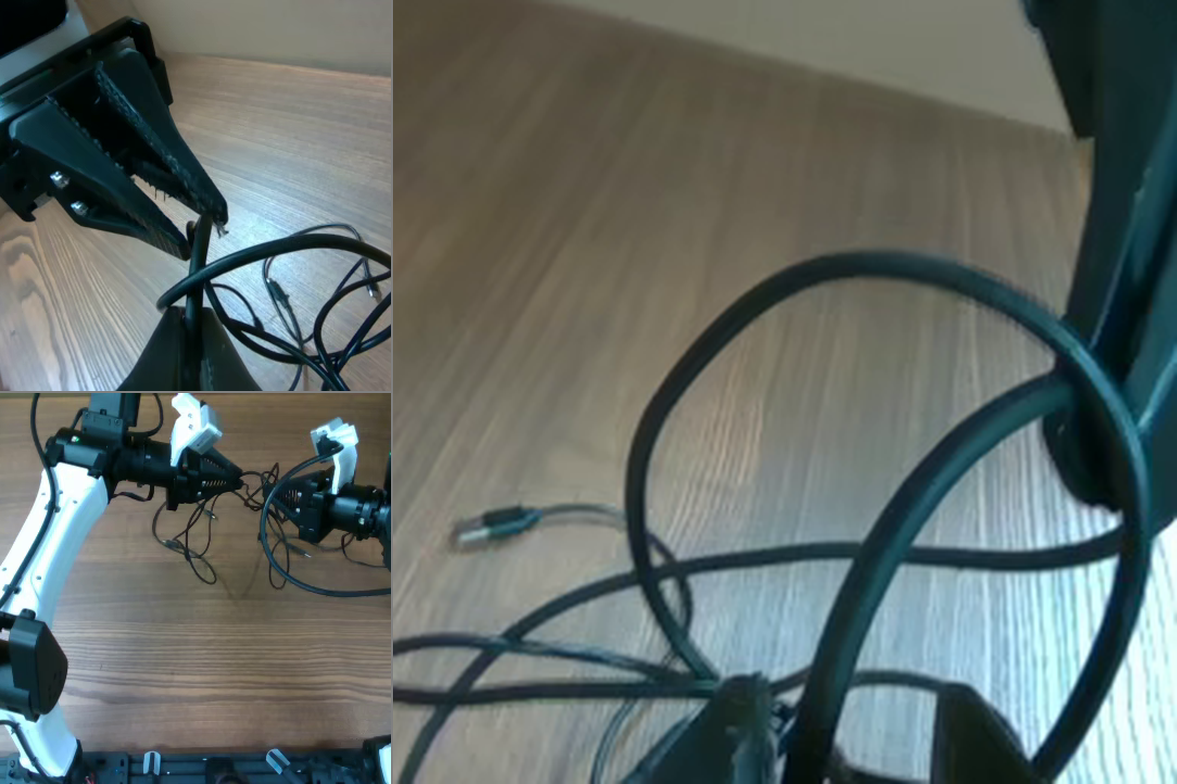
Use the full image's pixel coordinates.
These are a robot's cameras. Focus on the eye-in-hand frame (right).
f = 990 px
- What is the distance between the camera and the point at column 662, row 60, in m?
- 0.804 metres.
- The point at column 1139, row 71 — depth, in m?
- 0.120 metres.
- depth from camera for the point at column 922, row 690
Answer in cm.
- 43.4 centimetres.
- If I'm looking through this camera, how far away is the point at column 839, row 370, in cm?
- 57.6 centimetres.
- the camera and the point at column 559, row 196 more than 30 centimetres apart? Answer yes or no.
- Yes.
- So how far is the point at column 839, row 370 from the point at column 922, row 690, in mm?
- 205 millimetres.
